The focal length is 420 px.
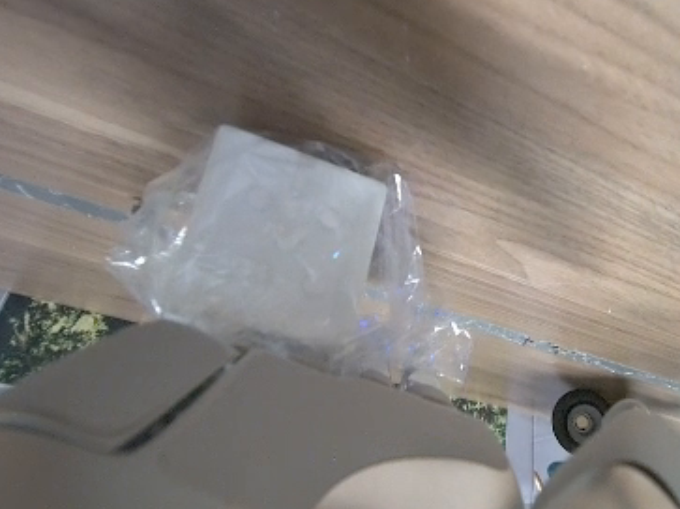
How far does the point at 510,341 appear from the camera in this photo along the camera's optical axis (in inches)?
7.69

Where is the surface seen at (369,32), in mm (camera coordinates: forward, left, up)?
(83, -7, 40)

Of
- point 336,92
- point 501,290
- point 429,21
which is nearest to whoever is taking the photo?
point 429,21

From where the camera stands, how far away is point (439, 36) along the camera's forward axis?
0.260ft

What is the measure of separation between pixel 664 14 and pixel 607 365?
0.584ft

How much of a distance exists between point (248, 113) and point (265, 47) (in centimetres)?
1.9

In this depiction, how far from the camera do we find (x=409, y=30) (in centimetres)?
8.0

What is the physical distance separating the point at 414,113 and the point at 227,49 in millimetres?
41

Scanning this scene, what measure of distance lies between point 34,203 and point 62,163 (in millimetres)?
38

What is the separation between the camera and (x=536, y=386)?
24.3cm

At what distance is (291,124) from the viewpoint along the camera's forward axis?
11.0 cm

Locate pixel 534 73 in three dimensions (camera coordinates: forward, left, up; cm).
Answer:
(7.9, -3.9, 3.4)

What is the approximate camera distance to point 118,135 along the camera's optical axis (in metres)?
0.134

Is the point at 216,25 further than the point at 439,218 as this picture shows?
No

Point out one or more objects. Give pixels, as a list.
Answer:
- small box (287, 234)

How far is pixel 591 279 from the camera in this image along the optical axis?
131mm

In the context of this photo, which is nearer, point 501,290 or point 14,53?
point 14,53

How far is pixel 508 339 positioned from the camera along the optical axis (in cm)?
19.4
